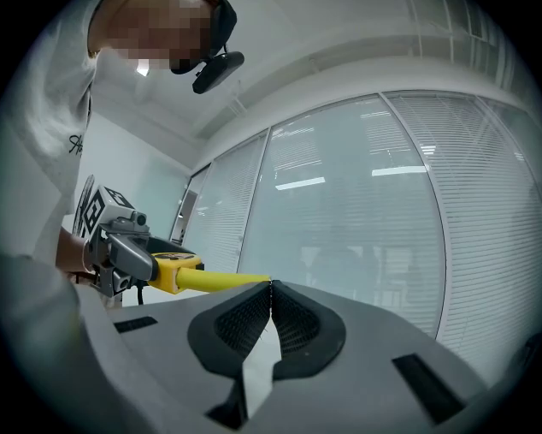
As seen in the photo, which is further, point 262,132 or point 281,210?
point 262,132

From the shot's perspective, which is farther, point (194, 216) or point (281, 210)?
point (194, 216)

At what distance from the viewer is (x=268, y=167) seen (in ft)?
3.291

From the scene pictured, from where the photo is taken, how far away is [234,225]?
0.978 meters

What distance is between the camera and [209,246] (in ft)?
3.546

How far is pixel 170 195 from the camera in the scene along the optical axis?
80.41 inches

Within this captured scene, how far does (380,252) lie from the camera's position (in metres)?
0.421

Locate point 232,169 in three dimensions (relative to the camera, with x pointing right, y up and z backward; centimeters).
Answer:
(-42.7, 51.7, -134.6)

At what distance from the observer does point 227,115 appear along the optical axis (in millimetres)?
2133

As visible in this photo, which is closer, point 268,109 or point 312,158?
point 312,158

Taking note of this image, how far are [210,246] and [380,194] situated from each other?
1.248 m

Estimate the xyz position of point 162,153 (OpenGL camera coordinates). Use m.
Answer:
(-2.066, 1.211, -1.913)

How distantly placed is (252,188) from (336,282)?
0.834 metres

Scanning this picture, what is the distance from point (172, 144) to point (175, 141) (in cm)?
10.1

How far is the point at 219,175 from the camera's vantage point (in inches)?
58.24

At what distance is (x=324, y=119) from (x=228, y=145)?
1.321m

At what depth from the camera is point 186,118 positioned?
211.4cm
